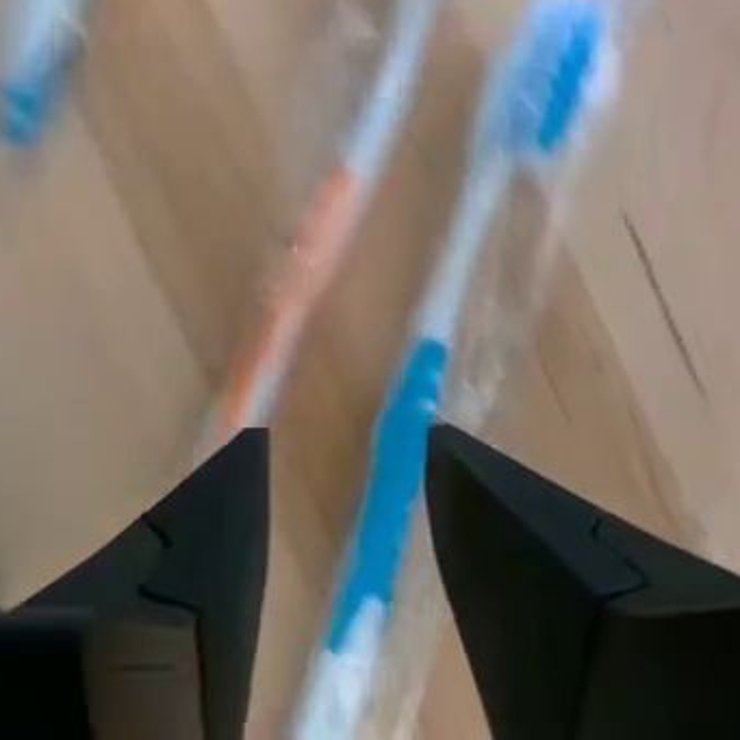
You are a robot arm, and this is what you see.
my fingertips and the wrapped blue toothbrush near <471, 265>: how far apart? (in m) Return JSON.
=> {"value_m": 0.044}
